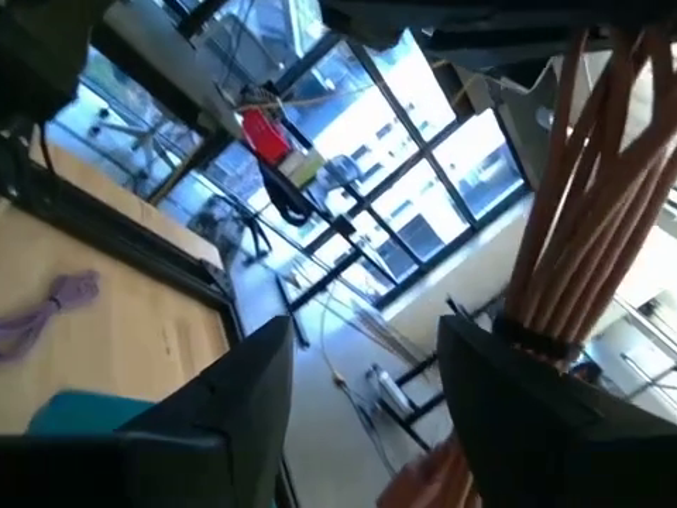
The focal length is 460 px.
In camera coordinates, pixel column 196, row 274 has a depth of 0.65m.
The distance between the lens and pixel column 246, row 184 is 3.56m.
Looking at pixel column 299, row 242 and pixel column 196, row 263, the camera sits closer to pixel column 196, row 263.
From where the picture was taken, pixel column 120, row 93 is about 2.88m away.
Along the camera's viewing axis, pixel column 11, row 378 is 0.33m out.
